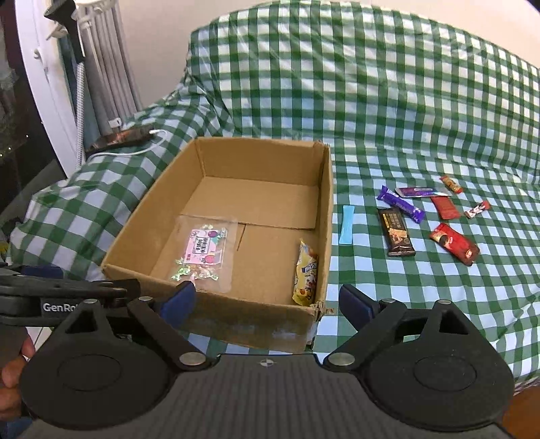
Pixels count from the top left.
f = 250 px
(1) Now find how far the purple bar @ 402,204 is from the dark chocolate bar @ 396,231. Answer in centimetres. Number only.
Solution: 8
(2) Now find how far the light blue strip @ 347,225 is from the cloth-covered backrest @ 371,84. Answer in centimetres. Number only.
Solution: 41
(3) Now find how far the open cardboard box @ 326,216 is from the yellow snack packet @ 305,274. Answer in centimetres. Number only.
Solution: 8
